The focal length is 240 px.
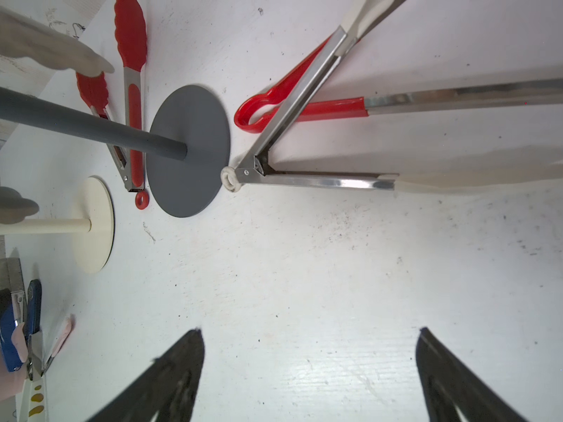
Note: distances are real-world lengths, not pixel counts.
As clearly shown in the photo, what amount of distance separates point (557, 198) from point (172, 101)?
353mm

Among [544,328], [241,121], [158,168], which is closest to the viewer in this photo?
[544,328]

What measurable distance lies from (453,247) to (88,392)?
54.4 cm

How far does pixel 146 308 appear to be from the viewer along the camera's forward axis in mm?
326

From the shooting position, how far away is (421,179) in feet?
0.477

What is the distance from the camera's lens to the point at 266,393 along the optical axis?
0.222 metres

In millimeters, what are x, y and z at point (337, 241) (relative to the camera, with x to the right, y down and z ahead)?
(46, 22, 186)

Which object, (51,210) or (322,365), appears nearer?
(322,365)

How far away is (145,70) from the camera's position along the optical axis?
1.111ft

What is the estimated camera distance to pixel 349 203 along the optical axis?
18.1 cm

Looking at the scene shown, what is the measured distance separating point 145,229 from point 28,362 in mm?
420

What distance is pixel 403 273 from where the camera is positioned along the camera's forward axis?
159 millimetres

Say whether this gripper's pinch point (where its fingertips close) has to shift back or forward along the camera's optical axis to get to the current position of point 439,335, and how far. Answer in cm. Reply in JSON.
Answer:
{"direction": "forward", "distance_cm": 5.2}

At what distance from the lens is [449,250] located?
14.4 cm

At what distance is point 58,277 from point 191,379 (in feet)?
1.735

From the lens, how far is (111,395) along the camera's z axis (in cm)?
36.7

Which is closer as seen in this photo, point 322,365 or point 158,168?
point 322,365

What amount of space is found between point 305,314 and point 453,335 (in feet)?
0.352

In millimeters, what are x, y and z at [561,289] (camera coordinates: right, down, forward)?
(154, 40, 115)

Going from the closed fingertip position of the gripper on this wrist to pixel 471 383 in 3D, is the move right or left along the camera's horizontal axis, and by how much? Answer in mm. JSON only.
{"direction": "right", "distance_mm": 60}

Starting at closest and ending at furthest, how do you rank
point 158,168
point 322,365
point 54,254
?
point 322,365, point 158,168, point 54,254

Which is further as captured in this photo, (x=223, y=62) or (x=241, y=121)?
(x=223, y=62)

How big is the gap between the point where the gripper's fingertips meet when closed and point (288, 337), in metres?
0.127

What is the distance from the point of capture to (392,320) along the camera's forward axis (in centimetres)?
16.3

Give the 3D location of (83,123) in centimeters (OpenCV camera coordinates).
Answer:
(-15.7, -6.5, 20.6)

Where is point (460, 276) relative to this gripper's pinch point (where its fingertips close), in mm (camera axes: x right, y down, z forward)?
(104, -11, 46)
